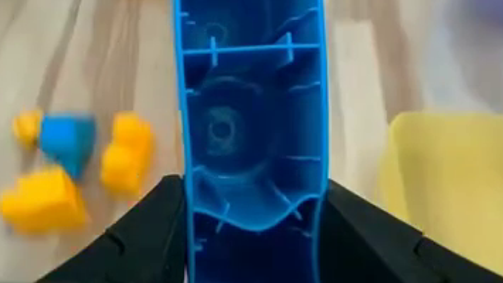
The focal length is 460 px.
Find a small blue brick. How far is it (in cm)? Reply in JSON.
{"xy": [67, 130], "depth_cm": 41.0}
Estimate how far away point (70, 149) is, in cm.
41.3
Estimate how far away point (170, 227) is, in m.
0.08
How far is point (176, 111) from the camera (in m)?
0.49
